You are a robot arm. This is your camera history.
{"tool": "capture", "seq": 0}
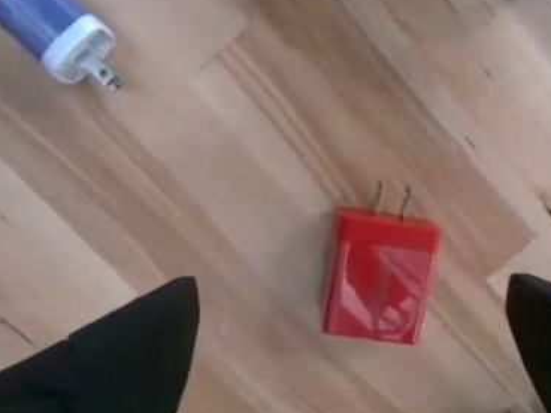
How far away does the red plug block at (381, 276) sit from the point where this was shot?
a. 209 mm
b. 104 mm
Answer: a.
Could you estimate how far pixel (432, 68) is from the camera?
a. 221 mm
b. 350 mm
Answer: a.
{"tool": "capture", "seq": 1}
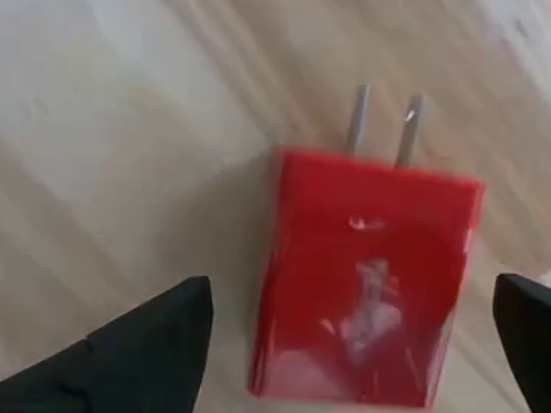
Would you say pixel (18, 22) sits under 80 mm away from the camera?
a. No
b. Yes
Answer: a.
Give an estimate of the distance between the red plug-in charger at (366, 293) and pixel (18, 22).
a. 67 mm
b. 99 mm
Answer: b.
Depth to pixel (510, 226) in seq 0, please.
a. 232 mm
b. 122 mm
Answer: a.
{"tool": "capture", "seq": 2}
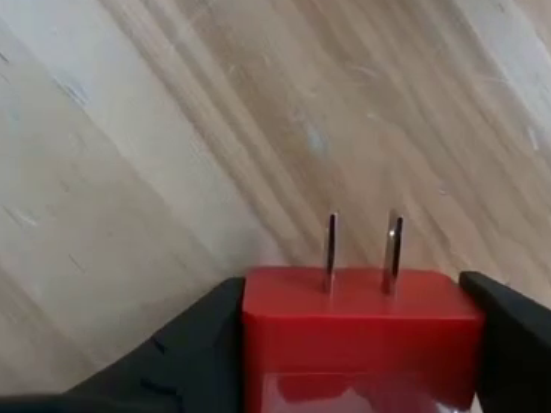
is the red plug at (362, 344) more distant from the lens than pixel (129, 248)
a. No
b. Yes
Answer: a.
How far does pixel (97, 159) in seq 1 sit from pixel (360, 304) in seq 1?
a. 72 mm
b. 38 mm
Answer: a.
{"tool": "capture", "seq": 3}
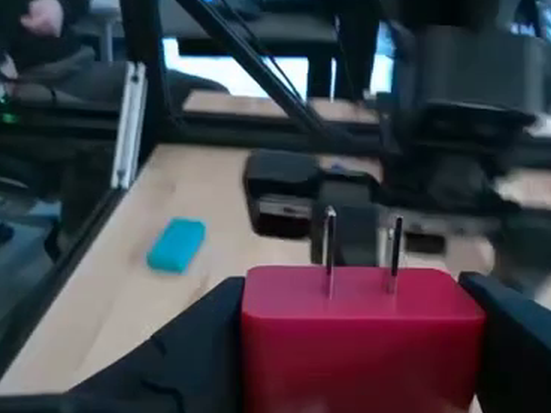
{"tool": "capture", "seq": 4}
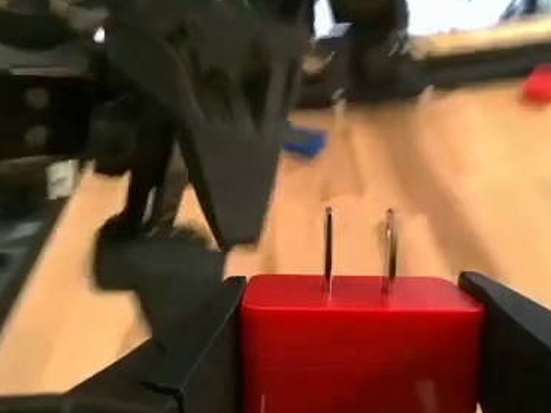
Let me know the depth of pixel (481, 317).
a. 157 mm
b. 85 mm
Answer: b.
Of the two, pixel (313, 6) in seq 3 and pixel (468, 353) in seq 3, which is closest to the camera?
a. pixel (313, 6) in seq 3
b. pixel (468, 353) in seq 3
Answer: b.
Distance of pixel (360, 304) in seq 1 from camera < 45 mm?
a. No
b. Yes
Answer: a.
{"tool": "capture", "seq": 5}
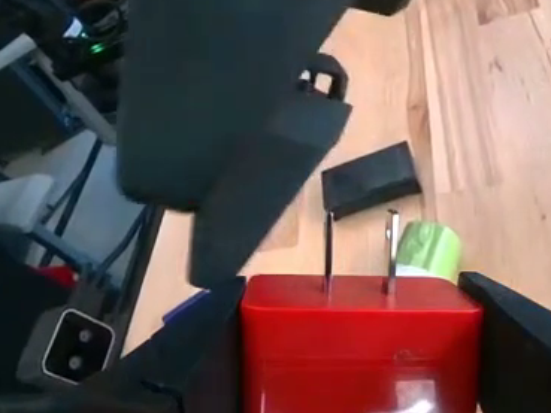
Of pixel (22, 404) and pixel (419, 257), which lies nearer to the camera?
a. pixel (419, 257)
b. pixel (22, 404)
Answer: b.
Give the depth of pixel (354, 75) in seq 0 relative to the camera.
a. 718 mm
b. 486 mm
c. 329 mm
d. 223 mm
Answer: d.
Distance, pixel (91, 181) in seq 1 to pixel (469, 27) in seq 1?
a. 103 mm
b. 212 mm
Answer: a.
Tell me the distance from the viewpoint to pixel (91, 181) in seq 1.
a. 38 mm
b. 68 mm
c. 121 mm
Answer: c.
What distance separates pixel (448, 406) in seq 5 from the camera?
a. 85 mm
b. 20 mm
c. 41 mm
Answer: a.
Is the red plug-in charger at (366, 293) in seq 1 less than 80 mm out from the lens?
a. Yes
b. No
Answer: b.
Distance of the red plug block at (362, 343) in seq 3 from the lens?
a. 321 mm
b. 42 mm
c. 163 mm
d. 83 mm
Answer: d.
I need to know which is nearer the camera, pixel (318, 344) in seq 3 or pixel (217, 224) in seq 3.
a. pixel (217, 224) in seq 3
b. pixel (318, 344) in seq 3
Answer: b.
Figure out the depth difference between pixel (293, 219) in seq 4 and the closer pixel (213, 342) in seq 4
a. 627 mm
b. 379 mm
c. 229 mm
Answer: b.
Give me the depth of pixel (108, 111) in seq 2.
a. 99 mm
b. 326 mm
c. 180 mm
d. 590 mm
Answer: a.
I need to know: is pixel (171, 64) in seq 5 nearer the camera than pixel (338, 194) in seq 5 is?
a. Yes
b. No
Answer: a.
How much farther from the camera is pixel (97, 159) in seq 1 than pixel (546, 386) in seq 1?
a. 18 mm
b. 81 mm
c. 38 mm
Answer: c.
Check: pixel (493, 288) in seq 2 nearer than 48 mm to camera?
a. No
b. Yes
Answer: a.
